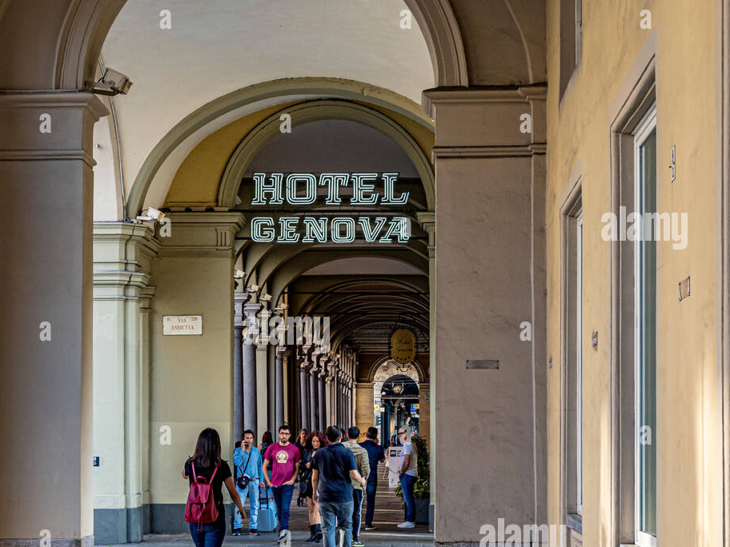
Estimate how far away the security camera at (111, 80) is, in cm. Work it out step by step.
Opposite edges: (96, 80), (126, 94)
Physical span ~ 31.7 cm
Span in pixels = sqrt((126 - 96)**2 + (94 - 80)**2) = 33 px
Focal length ~ 1170 px
Distance = focal length * physical span / span in pixels = 1170 * 31.7 / 33 = 1123.9 cm
